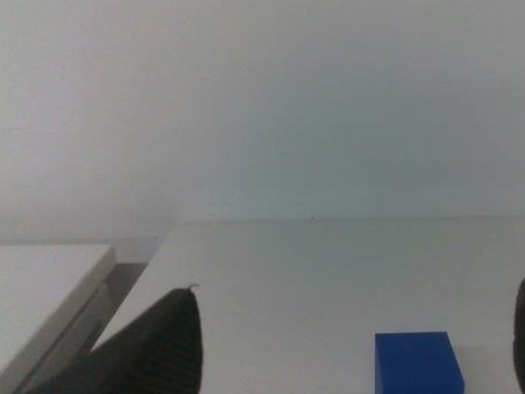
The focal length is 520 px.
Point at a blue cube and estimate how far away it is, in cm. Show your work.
Pixel: (418, 363)
Edge pixels: (375, 362), (457, 362)
Span in the image = 457 − 375 = 82 px
Actual span ≈ 5.3 cm
Distance = focal length × actual span / span in the image = 520 × 5.3 / 82 = 33.6 cm
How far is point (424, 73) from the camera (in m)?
0.586
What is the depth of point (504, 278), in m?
0.523
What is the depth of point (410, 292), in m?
0.502
